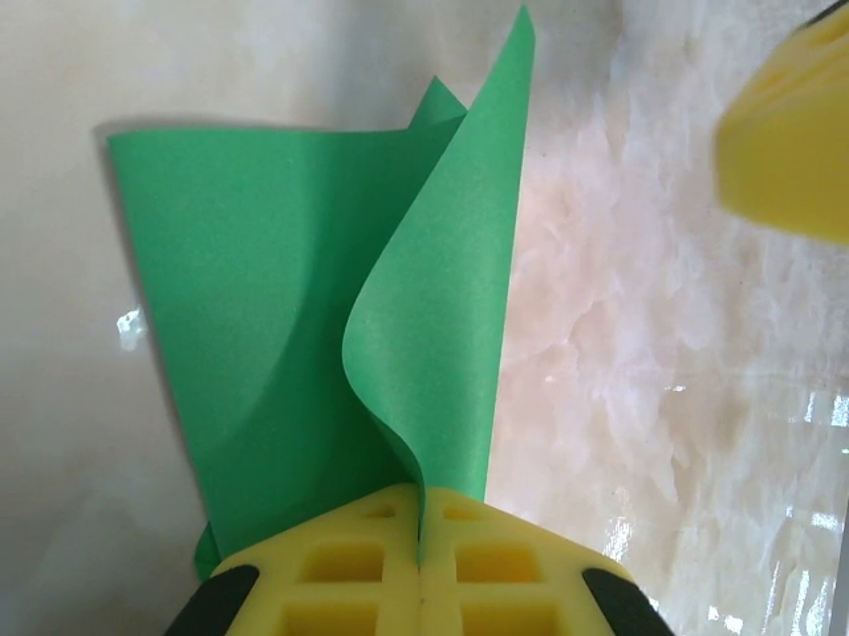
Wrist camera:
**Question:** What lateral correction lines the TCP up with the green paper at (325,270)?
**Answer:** Left: 16 mm.

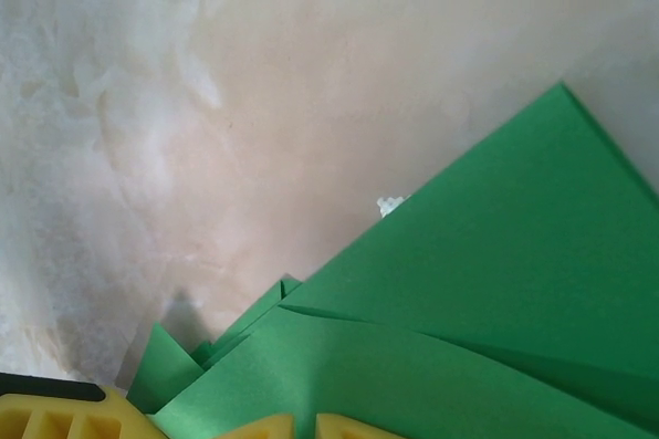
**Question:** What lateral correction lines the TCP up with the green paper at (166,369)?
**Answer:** Left: 41 mm.

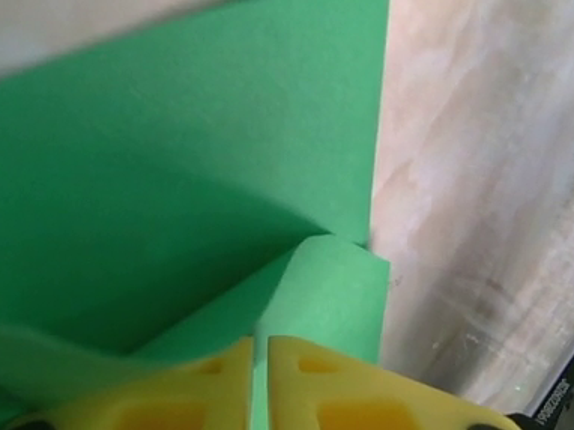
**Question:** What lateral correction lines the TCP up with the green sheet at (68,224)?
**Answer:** Left: 20 mm.

